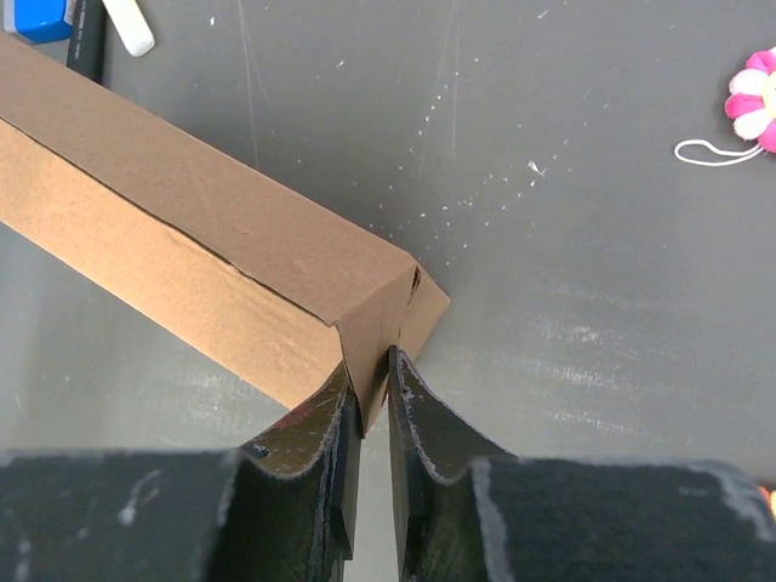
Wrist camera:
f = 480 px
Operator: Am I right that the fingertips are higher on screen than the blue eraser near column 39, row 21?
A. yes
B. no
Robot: B
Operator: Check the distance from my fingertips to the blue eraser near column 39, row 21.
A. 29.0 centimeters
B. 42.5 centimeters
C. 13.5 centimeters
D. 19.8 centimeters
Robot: B
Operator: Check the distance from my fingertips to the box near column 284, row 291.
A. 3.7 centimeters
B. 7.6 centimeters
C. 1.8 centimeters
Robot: A
